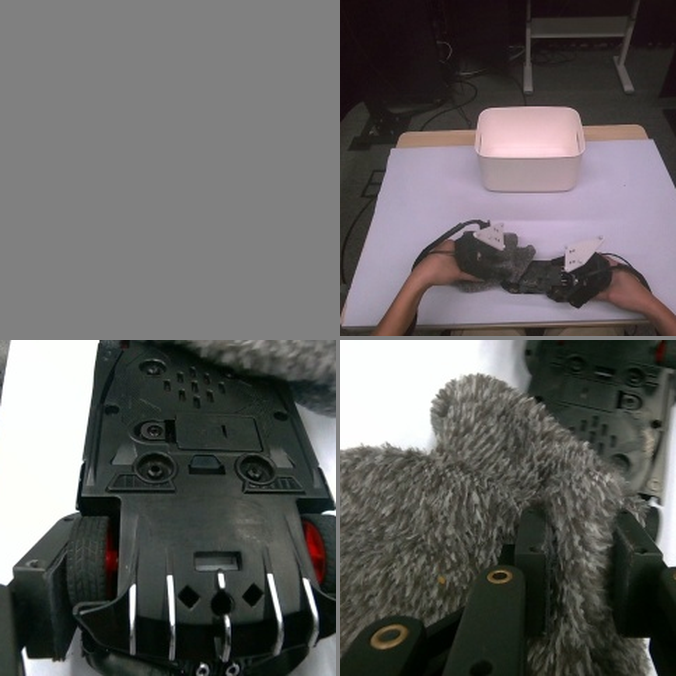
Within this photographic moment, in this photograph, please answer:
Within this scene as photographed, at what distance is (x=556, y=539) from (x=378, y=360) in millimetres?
158

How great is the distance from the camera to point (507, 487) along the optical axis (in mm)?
97

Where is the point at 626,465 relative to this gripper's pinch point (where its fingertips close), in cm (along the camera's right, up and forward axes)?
(2.4, 2.5, 0.8)

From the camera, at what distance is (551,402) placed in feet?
0.43

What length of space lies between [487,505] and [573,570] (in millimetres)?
34

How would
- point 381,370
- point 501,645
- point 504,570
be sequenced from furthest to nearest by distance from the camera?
point 381,370 > point 504,570 > point 501,645

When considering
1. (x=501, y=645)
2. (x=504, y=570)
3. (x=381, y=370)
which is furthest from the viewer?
(x=381, y=370)

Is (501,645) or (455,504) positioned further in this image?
(455,504)

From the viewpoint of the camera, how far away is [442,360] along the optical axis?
0.593 ft

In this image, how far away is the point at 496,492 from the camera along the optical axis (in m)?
0.10

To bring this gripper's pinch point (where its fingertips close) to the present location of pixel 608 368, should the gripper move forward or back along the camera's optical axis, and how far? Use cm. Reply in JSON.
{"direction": "forward", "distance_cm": 2.1}

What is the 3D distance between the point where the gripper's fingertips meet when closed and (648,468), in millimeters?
42

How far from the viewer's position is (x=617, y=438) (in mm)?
123

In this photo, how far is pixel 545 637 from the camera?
78 millimetres

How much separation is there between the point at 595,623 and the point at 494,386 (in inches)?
3.04

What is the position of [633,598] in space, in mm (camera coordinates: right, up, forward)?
(31, -22, 71)

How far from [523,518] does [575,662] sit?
0.04 meters

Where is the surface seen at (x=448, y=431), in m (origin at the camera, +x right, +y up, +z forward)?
(-0.019, 0.024, 0.100)

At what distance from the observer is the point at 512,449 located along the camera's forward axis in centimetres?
9.8

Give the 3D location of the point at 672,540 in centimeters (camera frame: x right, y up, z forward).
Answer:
(8.3, -1.7, 14.5)

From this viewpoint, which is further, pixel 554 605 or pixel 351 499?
pixel 351 499

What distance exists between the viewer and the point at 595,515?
8.2 cm

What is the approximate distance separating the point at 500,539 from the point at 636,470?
0.06 metres

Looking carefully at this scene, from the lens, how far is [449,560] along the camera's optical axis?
0.09 metres

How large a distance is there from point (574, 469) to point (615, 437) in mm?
46

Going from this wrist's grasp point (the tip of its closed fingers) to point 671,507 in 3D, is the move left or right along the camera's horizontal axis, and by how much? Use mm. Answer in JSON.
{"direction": "right", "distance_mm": 61}

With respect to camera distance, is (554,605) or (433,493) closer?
(554,605)
